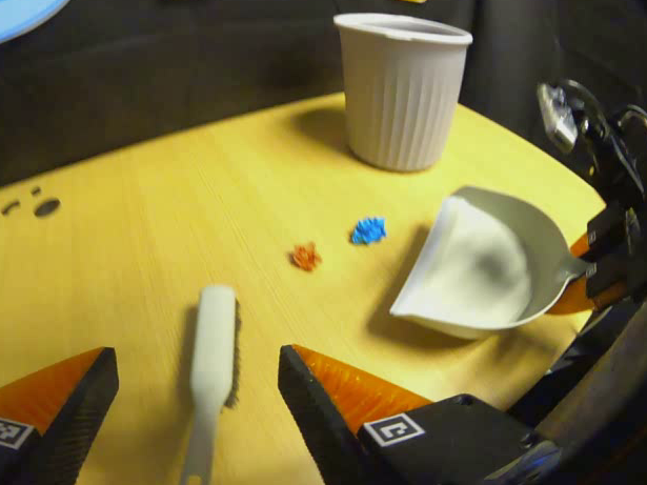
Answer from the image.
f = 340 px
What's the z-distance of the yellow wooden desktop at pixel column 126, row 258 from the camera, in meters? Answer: 0.376 m.
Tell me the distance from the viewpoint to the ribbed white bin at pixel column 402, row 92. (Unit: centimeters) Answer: 43.8 cm.
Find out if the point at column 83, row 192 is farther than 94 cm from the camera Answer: No.
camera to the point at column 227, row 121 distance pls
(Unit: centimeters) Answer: 63.0 cm.
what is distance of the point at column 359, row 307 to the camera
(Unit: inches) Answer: 14.5 in.
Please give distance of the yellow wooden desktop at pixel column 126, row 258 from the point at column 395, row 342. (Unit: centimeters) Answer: 34.4 cm.
